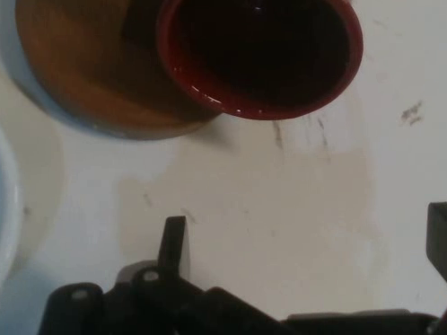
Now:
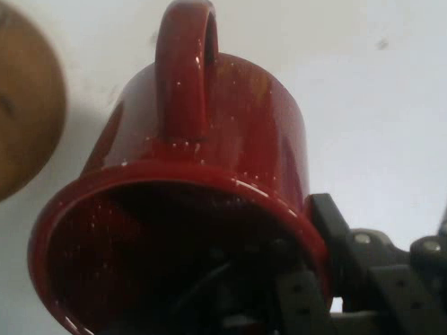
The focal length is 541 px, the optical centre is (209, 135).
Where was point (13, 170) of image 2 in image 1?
[180, 109]
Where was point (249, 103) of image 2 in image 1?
out of view
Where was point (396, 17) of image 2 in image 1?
out of view
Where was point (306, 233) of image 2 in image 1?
moved
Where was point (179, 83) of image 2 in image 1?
out of view
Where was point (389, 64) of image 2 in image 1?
out of view
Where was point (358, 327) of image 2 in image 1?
on the gripper
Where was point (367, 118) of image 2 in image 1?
out of view
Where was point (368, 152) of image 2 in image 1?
out of view
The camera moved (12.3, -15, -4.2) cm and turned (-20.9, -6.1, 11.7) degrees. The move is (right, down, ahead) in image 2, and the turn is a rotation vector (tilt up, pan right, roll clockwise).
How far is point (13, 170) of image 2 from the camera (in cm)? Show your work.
In image 1: (180, 109)
Lens distortion: small
Without the rotation = (180, 109) rotated by (20.9, 6.1, -11.7) degrees = (211, -99)
Disparity in y = -99 - 170 = -269 px
Pixels from centre = -99 - 135 = -234 px
Depth = (focal length · move down - pixels from centre · move ahead) / disparity = (541 · (-15) - (-234) · (-4.2)) / (-269) = (-8115 - 982.8) / (-269) = -9097.8 / (-269) = 33.8 cm
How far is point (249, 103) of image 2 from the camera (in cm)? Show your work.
In image 1: out of view, so can't triangulate
Estimated depth ≈ 16.6 cm
